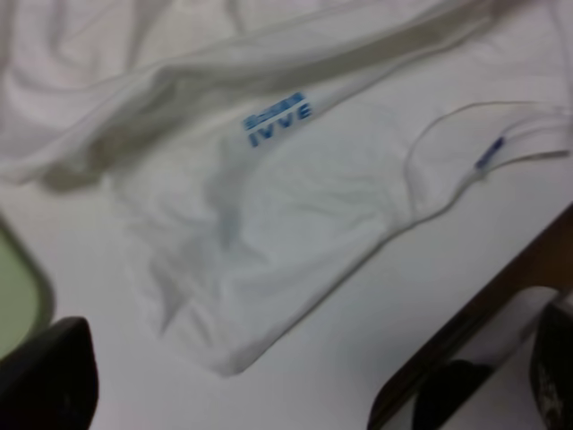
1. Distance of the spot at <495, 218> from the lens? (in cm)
About 43.6 centimetres
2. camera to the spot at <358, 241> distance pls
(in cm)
About 41.2 centimetres
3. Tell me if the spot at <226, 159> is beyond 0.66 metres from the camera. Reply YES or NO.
NO
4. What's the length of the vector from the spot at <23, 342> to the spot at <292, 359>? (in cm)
About 18.1 centimetres
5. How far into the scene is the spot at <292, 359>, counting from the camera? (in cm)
About 38.8 centimetres
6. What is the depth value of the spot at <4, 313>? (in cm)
About 37.0 centimetres
